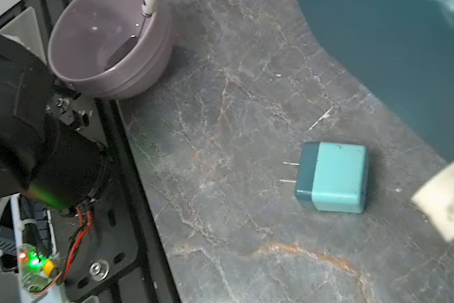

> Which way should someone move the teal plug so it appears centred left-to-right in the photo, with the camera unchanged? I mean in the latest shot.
left
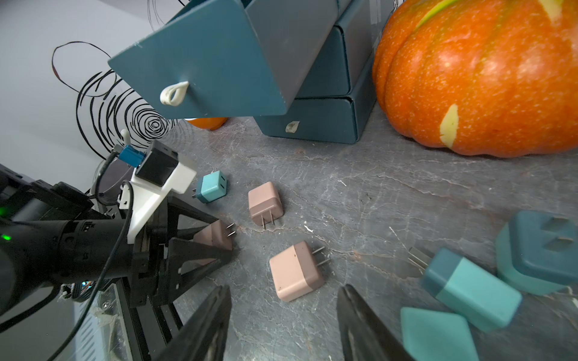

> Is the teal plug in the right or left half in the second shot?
right
